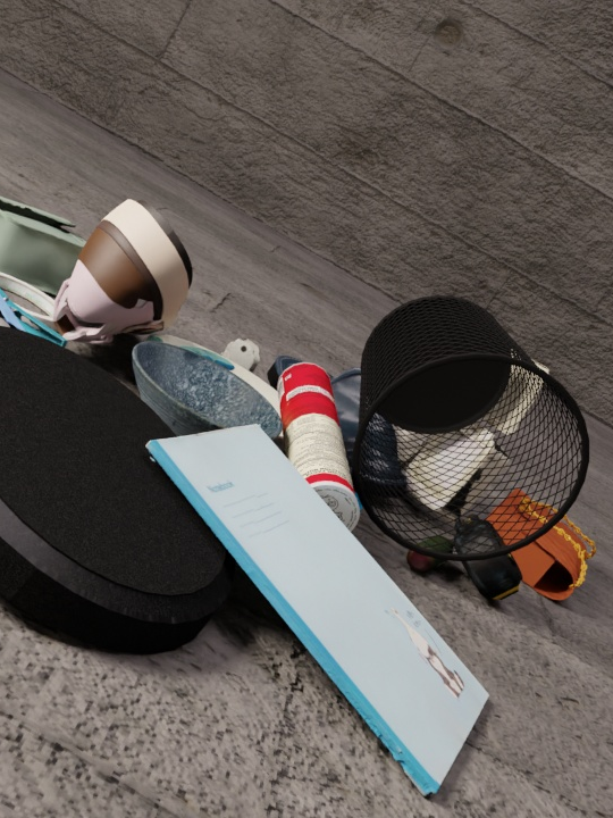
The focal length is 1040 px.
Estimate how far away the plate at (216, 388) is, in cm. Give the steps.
Edges: (135, 383), (276, 392)
Real size across the line of sight ≈ 13.3 cm
Size in pixels = sqrt((276 - 135)^2 + (392 - 383)^2) = 141 px
Distance = focal length * real size / size in pixels = 1040 * 13.3 / 141 = 98.1 cm
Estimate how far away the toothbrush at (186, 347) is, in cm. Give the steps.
Edges: (149, 335), (234, 364)
Real size across the line of sight ≈ 8.4 cm
Size in pixels = sqrt((234 - 149)^2 + (364 - 335)^2) = 90 px
Distance = focal length * real size / size in pixels = 1040 * 8.4 / 90 = 97.1 cm
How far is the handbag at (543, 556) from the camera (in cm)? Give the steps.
Edges: (494, 509), (584, 581)
Real size across the line of sight ≈ 12.2 cm
Size in pixels = sqrt((584 - 494)^2 + (581 - 509)^2) = 115 px
Distance = focal length * real size / size in pixels = 1040 * 12.2 / 115 = 110.3 cm
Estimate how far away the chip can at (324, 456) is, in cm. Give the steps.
Edges: (308, 363), (348, 530)
Real size across the line of sight ≈ 14.4 cm
Size in pixels = sqrt((348 - 308)^2 + (530 - 363)^2) = 172 px
Distance = focal length * real size / size in pixels = 1040 * 14.4 / 172 = 87.1 cm
